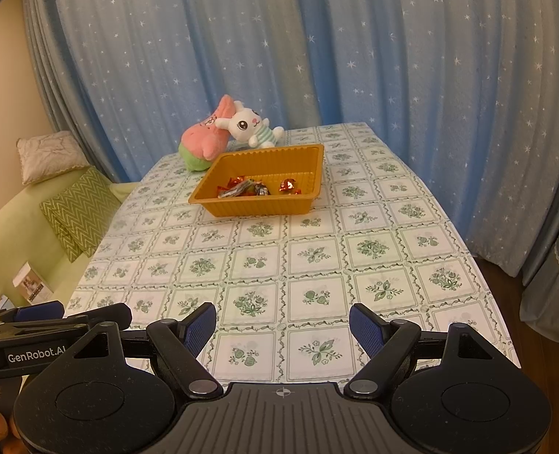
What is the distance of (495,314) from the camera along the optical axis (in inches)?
11.22

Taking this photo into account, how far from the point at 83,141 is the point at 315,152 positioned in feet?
4.827

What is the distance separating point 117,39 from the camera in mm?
895

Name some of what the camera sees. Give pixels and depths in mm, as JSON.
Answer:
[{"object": "orange plastic tray", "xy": [302, 155], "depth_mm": 643}]

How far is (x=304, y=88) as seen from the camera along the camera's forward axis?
0.856m

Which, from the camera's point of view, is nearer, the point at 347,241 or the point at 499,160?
the point at 347,241

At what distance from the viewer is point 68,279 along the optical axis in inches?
41.48

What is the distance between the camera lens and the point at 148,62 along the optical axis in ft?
3.152

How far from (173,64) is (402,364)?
1252 millimetres

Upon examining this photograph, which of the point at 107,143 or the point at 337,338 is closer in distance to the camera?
the point at 337,338

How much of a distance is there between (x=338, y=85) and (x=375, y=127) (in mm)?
209

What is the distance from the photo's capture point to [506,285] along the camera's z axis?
1.063 metres

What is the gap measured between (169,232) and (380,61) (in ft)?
2.855

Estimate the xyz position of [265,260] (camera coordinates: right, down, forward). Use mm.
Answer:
(-24, 57, 467)

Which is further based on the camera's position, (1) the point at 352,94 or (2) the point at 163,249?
(1) the point at 352,94

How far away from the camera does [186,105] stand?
3.537ft

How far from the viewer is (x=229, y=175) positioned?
69.9 centimetres

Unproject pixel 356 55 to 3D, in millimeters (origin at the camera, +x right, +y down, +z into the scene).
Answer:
(263, -597, 791)
